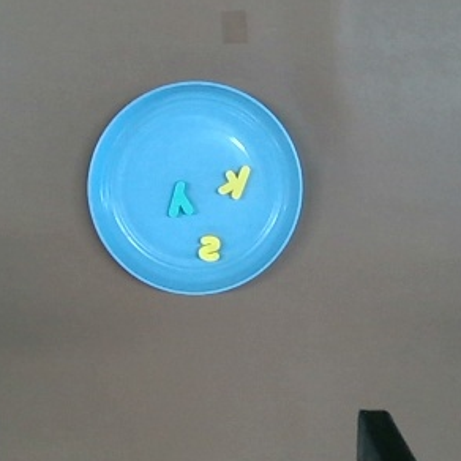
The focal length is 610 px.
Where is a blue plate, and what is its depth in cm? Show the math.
Location: (190, 226)
Endpoints: (89, 188), (302, 188)
Apparent span = 302 - 89 = 213 px
Physical span: about 19.7 cm
Distance from the camera = focal length * physical span / apparent span = 610 * 19.7 / 213 = 56.4 cm
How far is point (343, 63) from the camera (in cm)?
58.3
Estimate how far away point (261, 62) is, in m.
0.580
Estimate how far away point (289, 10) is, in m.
0.576
